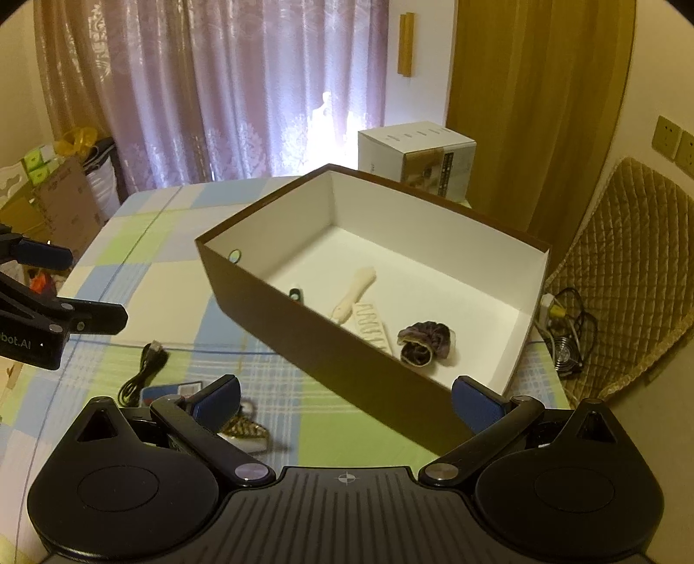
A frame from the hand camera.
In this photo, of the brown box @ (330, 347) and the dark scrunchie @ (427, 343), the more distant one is the dark scrunchie.
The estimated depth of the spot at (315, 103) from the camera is 128.3 centimeters.
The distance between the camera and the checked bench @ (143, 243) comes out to 53.6 centimeters.
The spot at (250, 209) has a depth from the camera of 39.1 centimeters.
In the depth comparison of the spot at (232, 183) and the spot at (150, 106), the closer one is the spot at (232, 183).
